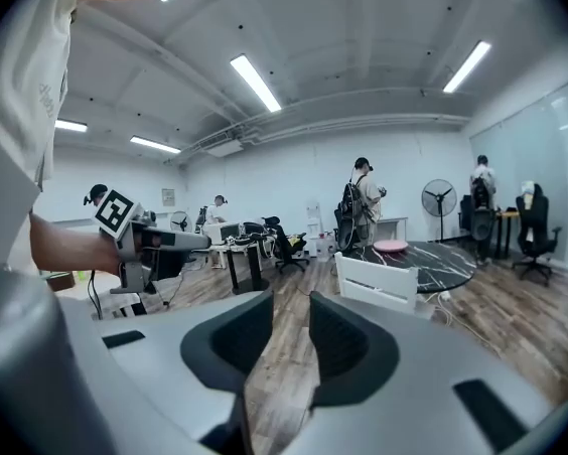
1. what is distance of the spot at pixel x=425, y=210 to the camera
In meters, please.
That's 2.484m.
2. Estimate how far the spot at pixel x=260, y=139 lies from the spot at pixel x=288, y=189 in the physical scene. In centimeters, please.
I'd say 133.4cm.
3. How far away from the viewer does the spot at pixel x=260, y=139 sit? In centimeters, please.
311.5cm.
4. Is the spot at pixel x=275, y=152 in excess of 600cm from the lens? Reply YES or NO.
NO
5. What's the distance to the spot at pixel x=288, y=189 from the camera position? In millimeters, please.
About 3497mm from the camera.
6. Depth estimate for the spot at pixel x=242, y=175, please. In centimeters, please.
Approximately 390.2cm.
